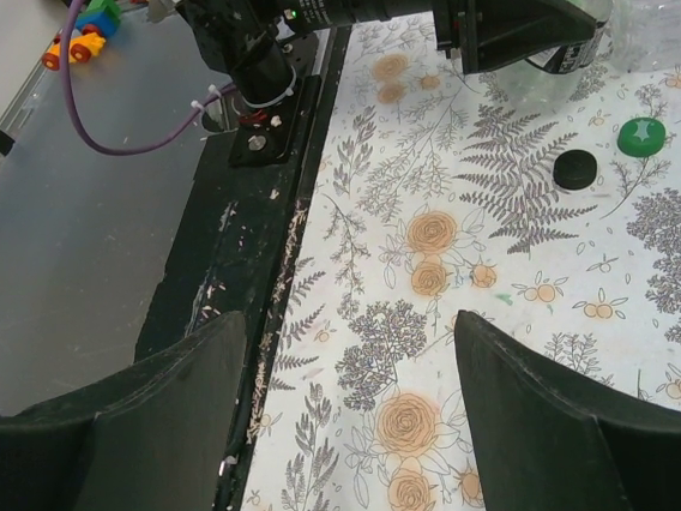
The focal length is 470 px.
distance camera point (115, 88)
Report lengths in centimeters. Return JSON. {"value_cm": 68.7}
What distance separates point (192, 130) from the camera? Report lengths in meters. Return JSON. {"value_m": 0.562}
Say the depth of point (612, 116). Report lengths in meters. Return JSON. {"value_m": 0.363}
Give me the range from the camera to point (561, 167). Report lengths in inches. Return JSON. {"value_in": 13.6}
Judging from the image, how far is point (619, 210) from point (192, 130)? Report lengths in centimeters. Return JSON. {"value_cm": 45.6}
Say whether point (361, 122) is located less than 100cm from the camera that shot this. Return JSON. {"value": true}
